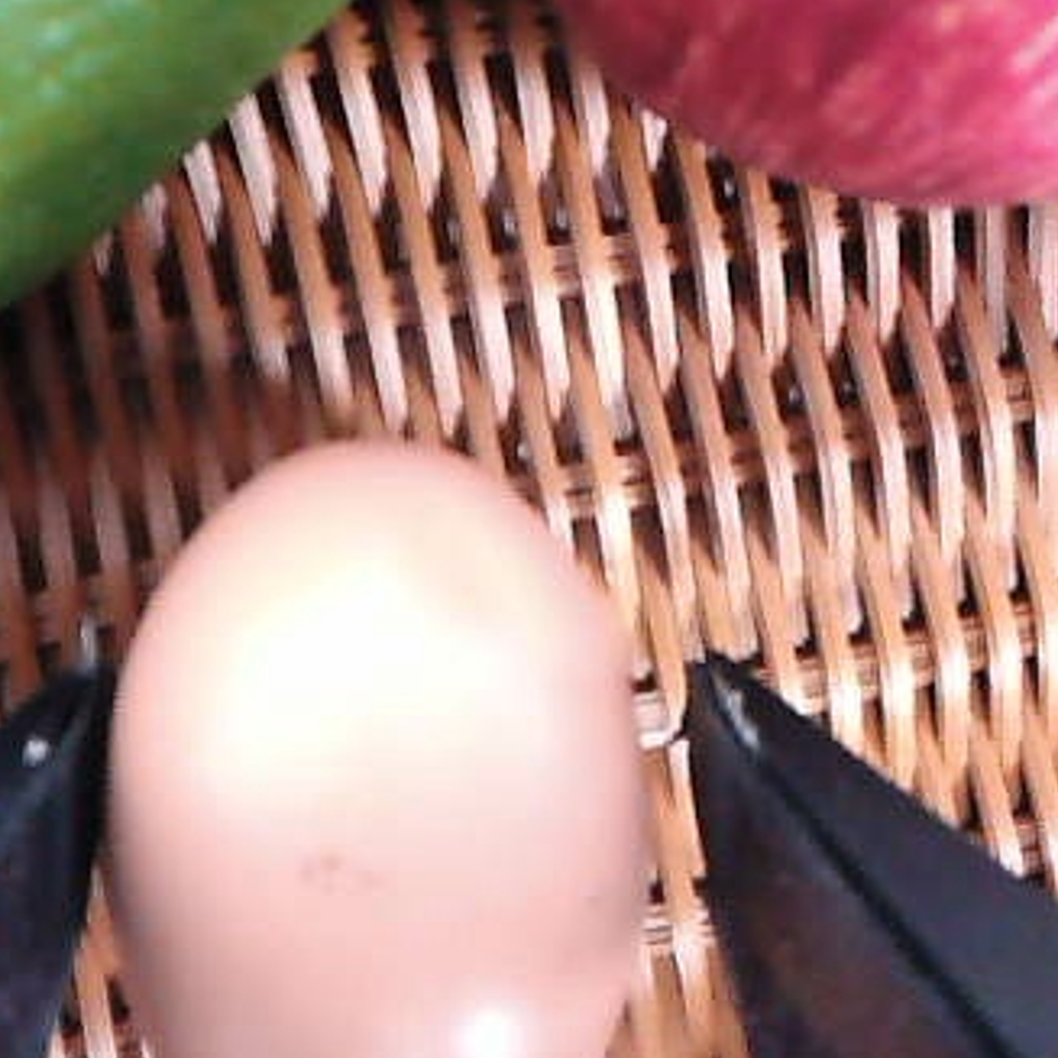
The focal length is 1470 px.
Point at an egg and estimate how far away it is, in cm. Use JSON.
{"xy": [376, 797], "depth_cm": 9.9}
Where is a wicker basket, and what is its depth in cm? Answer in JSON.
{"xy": [1036, 490], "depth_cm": 14.0}
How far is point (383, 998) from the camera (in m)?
0.097
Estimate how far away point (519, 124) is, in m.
0.136
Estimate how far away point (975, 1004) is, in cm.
7.9
